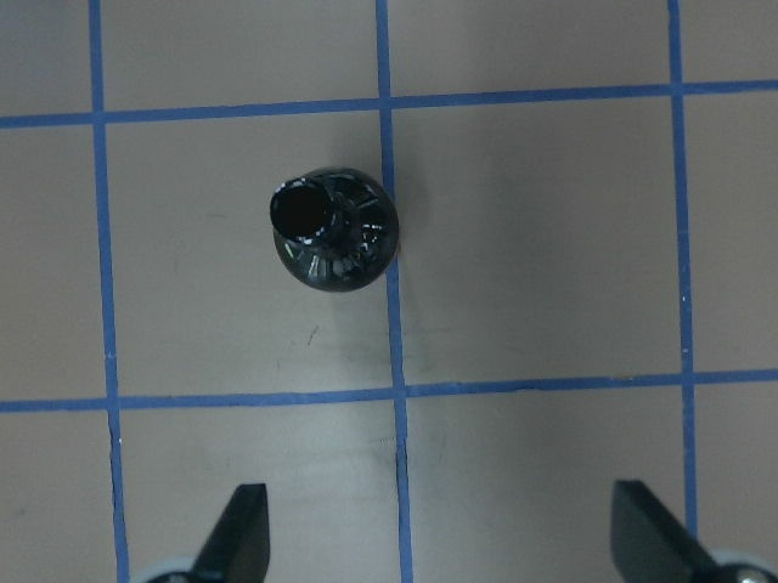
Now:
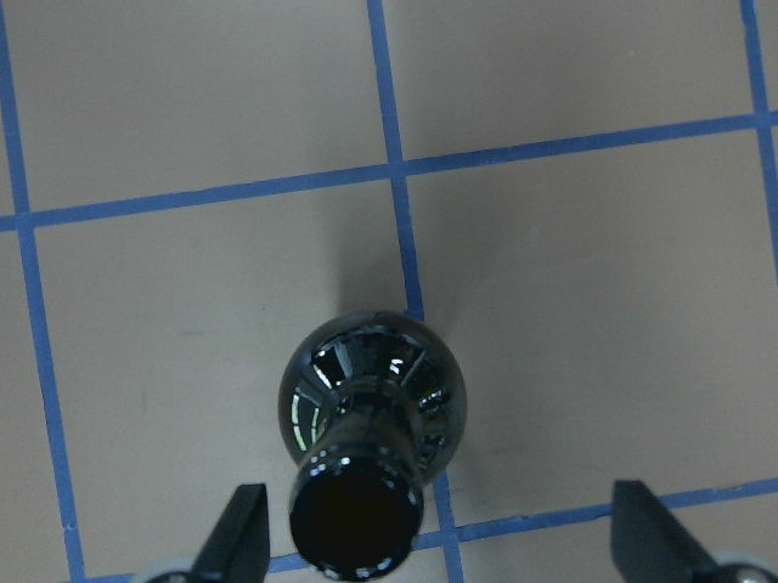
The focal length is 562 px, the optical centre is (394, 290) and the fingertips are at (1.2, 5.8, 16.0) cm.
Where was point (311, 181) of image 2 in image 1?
[319, 106]
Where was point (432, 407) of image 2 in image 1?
[372, 233]
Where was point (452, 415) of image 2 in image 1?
[386, 247]
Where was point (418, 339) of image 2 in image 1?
[375, 191]
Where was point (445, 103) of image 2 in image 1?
[427, 55]
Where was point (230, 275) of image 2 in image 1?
[250, 173]
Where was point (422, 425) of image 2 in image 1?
[360, 235]
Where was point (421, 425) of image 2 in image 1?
[359, 235]
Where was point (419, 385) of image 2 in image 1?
[368, 216]
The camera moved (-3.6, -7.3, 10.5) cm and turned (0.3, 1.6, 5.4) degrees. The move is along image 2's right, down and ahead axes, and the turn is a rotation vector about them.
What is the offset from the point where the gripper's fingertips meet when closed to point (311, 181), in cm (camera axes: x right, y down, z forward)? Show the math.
Match in image 1: (319, 106)
Lens distortion: small
Corrected for the turn = (319, 106) rotated by (-0.3, -1.6, -5.4) degrees = (286, 117)
Disparity in y = 117 - 181 = -64 px
Pixels from centre = 117 - 290 = -173 px
Depth = (focal length * move down - pixels from centre * move ahead) / disparity = (562 * (-7.3) - (-173) * 10.5) / (-64) = (-4102.6 - (-1816.5)) / (-64) = -2286.1 / (-64) = 35.7 cm
Right of the camera = (x - centre x) * depth / focal length = (311 - 394) * 35.7 / 562 = -5.3 cm
Down from the camera = (y - centre y) * depth / focal length = (181 - 290) * 35.7 / 562 = -6.9 cm
From the fingertips = (right, down, depth) - fingertips = (-5.3, -6.9, 35.7) - (1.2, 5.8, 16.0) = (-6.5, -12.7, 19.7) cm
Would closing now pinch that exact spot? no
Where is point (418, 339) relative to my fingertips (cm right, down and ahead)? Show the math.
Match in image 1: (375, 191)
Lens distortion: small
Corrected for the turn = (375, 191) rotated by (-0.3, -1.6, -5.4) degrees = (350, 197)
Disparity in y = 197 - 339 = -142 px
Pixels from centre = 197 - 290 = -93 px
Depth = (focal length * move down - pixels from centre * move ahead) / disparity = (562 * (-7.3) - (-93) * 10.5) / (-142) = (-4102.6 - (-976.5)) / (-142) = -3126.1 / (-142) = 22.0 cm
Right of the camera = (x - centre x) * depth / focal length = (418 - 394) * 22.0 / 562 = 0.9 cm
Down from the camera = (y - centre y) * depth / focal length = (339 - 290) * 22.0 / 562 = 1.9 cm
From the fingertips = (right, down, depth) - fingertips = (0.9, 1.9, 22.0) - (1.2, 5.8, 16.0) = (-0.3, -3.9, 6.0) cm
Would closing now pinch that exact spot? no
